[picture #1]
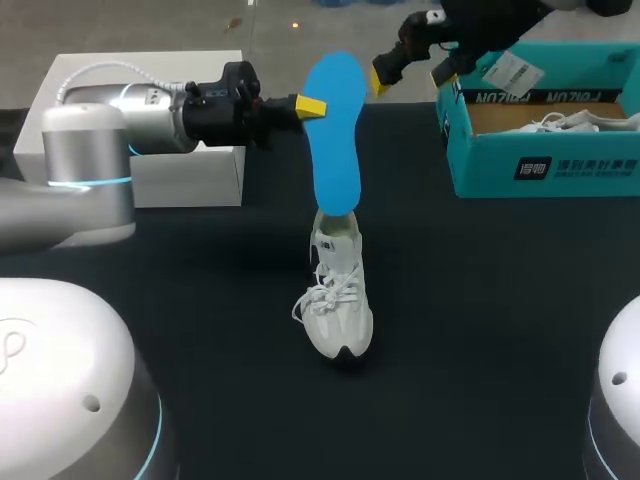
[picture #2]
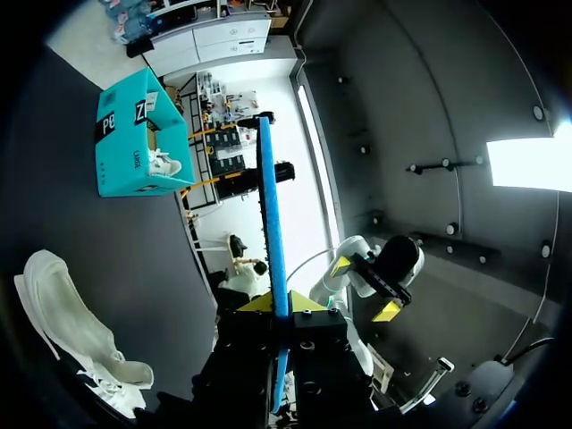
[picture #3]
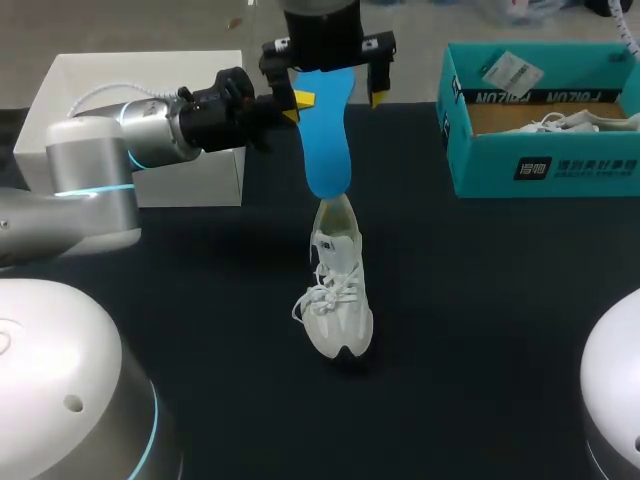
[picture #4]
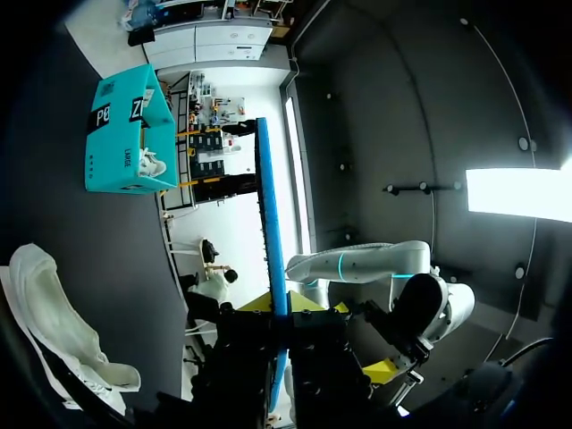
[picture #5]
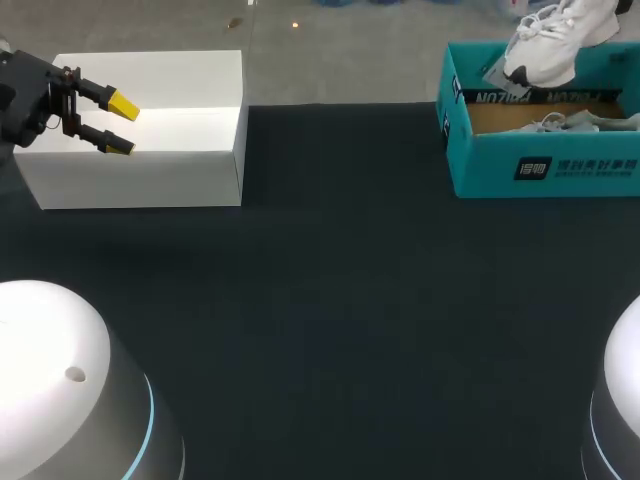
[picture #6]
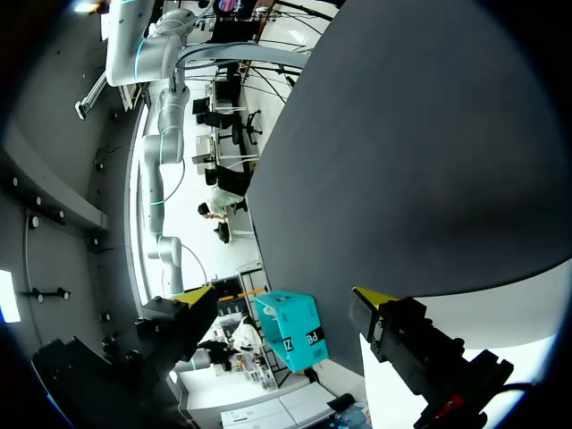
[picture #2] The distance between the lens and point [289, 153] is 3.26 meters.
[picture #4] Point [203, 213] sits 2.97 meters from the camera.
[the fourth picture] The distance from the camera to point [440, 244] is 1.67 meters.
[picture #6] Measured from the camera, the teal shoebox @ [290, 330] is 0.58 meters away.
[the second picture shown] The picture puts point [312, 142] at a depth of 3.16 meters.
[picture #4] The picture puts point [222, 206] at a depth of 3.08 meters.
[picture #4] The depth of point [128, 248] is 0.42 meters.
